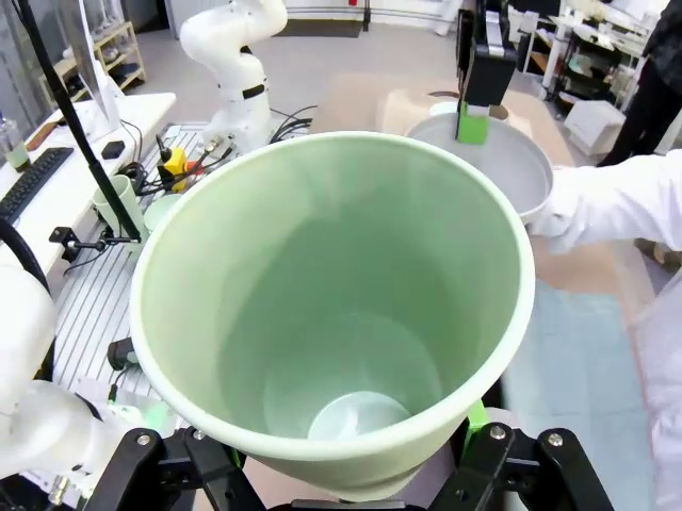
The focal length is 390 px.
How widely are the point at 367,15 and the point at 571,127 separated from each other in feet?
8.170

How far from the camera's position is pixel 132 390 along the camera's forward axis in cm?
58.4

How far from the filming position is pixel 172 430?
1.777 ft

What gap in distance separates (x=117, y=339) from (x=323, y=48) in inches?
132.37

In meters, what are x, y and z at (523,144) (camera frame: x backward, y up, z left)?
(-0.266, 0.096, -0.140)

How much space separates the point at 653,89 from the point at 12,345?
265.1cm

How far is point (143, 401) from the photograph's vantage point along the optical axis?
0.567 m

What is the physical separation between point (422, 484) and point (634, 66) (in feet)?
11.160

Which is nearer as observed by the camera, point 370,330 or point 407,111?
point 370,330

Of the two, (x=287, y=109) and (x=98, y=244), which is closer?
(x=98, y=244)

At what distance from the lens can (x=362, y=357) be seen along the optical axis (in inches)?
6.73

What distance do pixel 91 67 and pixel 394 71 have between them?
2.651 metres

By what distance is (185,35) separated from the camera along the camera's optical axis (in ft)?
2.143

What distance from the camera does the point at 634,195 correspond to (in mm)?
386

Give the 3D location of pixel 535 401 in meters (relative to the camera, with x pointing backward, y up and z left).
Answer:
(-0.425, -0.170, -0.244)

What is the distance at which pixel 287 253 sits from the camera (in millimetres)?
136

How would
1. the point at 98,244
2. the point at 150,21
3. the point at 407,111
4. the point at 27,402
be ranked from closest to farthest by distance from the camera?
the point at 27,402, the point at 98,244, the point at 407,111, the point at 150,21

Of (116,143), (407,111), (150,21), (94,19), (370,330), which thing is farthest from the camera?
(150,21)

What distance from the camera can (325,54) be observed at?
3.084 metres

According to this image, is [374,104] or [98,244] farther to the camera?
[374,104]

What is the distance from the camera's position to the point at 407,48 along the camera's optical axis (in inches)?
125.88

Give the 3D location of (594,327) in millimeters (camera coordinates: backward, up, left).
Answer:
(-494, -91, -382)

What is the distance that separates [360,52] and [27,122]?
117.74 inches
